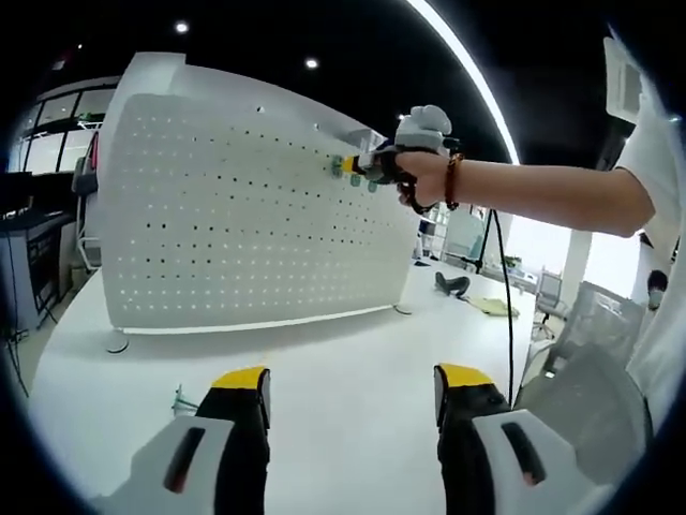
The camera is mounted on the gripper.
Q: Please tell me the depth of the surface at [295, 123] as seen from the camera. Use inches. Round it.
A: approx. 13 inches
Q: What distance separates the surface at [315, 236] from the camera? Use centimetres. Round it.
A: approx. 42 centimetres
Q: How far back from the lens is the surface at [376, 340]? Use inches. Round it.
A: approx. 18 inches
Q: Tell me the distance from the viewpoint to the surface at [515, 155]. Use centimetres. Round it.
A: approx. 253 centimetres
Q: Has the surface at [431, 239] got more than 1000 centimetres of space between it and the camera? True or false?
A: false
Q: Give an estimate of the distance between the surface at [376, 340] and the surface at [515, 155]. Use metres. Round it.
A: approx. 3.77 metres
